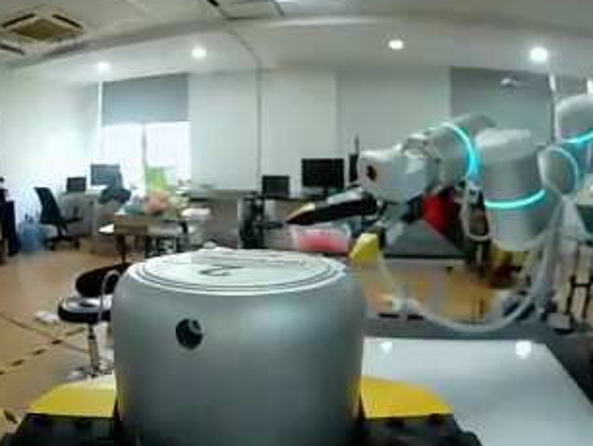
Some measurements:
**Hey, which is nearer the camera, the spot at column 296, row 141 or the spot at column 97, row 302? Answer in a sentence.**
Out of the spot at column 296, row 141 and the spot at column 97, row 302, closest to the camera is the spot at column 97, row 302.

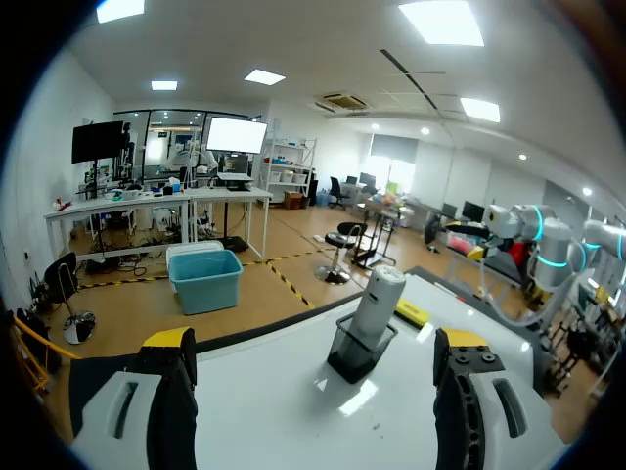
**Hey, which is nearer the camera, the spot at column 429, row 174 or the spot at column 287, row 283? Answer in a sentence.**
Out of the spot at column 429, row 174 and the spot at column 287, row 283, closest to the camera is the spot at column 287, row 283.

